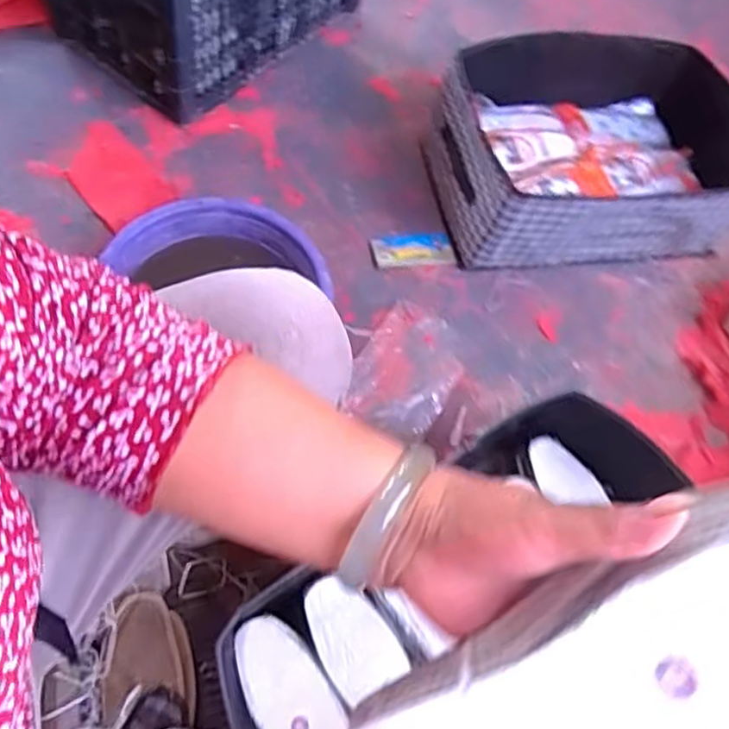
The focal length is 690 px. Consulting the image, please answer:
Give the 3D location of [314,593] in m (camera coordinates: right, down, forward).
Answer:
(-0.051, 0.218, 0.691)

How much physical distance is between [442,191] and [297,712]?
0.75 metres

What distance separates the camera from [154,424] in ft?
1.04

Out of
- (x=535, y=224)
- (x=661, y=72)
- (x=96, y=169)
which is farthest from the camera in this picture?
(x=661, y=72)

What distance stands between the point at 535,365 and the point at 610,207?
0.773 feet

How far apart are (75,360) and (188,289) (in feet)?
0.43

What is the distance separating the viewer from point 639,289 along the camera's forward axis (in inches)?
42.95

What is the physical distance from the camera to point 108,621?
0.72m

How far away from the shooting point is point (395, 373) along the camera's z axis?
0.94 m

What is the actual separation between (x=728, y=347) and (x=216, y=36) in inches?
35.90

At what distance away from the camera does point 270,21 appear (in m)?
1.12

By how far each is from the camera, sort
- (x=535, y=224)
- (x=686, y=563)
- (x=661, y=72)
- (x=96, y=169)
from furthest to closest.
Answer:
1. (x=661, y=72)
2. (x=96, y=169)
3. (x=535, y=224)
4. (x=686, y=563)

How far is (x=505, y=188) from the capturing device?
908 mm

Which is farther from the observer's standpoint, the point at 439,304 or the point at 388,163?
the point at 388,163

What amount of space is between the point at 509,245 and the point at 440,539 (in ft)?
2.39

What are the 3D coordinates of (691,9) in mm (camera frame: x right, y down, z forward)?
(731, -801, 1542)

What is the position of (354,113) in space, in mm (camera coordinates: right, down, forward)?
(-18, -437, 1155)

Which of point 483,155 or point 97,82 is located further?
point 97,82

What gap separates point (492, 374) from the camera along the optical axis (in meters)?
0.97

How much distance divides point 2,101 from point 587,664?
1236 millimetres

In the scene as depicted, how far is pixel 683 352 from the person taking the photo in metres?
1.06

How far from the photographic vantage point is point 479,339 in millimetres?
986
